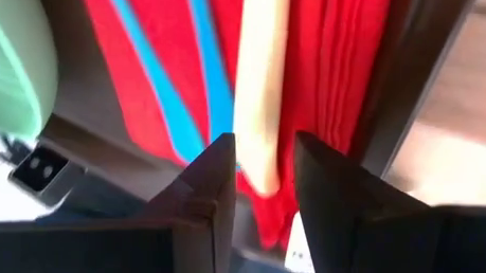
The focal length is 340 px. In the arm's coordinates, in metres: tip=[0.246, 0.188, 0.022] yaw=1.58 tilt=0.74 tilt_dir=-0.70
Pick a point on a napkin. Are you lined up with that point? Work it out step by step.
Napkin: pixel (351, 1)
Spot straight below the gripper: (269, 133)
Error right in the picture ≈ 0.009 m
Error up in the picture ≈ 0.047 m
Picture right, in the arm's axes = (cos(yaw), sin(yaw)) = (cos(1.58), sin(1.58)) = (-0.009, 1.000)
Picture up, in the arm's axes = (-sin(yaw), cos(yaw)) = (-1.000, -0.009)
Move = error right · picture right + error up · picture up = 0.009 · (-0.009, 1.000) + 0.047 · (-1.000, -0.009) = (-0.047, 0.009) m
Goal = tip + move = (0.246, 0.188) + (-0.047, 0.009) = (0.199, 0.197) m
Distance to move = √((-0.047)² + 0.009²) = 0.048 m
Lined up (within 0.02 m)? 0.048 ≥ 0.02, so no
